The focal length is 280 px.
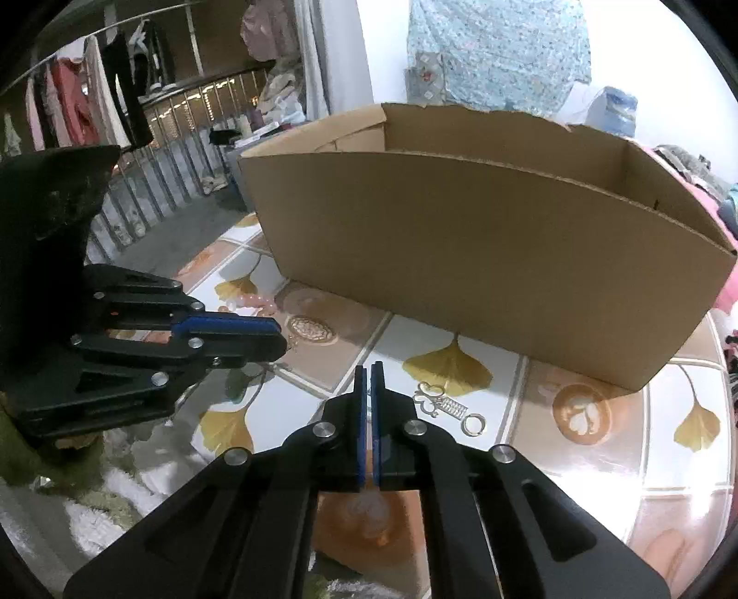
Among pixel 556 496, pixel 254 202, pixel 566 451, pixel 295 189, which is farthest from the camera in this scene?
pixel 254 202

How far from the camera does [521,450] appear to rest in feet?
0.380

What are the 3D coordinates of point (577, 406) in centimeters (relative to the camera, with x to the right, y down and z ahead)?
(12.3, 5.9, 12.3)

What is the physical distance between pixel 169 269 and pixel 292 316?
1503 mm

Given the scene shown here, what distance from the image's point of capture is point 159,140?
1565 mm

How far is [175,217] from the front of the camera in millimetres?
1868

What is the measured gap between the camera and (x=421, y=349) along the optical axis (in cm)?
17.2

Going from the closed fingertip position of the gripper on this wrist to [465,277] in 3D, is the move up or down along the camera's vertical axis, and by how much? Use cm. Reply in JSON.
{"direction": "up", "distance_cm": 5.0}

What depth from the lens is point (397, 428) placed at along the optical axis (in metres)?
0.082

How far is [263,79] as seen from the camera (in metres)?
1.940

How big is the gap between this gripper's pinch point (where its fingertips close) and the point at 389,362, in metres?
0.042

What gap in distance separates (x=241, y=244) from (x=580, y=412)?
346 millimetres

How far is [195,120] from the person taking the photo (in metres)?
1.741

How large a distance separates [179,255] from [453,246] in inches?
67.23

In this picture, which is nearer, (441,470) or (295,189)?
(441,470)

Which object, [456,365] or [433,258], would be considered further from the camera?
[456,365]

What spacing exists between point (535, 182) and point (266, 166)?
0.147 metres

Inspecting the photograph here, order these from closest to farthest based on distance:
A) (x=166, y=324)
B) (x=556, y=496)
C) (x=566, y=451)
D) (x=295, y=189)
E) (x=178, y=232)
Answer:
(x=556, y=496)
(x=566, y=451)
(x=166, y=324)
(x=295, y=189)
(x=178, y=232)

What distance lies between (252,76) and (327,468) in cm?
302.6

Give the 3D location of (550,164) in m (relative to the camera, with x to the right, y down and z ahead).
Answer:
(0.196, -0.149, 0.227)

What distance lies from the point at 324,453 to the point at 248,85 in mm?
2984

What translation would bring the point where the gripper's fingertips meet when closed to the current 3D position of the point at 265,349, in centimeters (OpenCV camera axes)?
(-5.3, -1.3, 1.1)

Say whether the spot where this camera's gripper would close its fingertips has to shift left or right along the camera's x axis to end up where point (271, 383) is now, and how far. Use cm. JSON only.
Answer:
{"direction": "left", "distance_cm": 6.1}

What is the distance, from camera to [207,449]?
0.140 meters

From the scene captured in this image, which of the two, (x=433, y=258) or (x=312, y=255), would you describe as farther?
(x=312, y=255)

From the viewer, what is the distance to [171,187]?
1.853 m

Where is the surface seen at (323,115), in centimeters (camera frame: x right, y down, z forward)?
(-28.3, -127.5, 159.1)
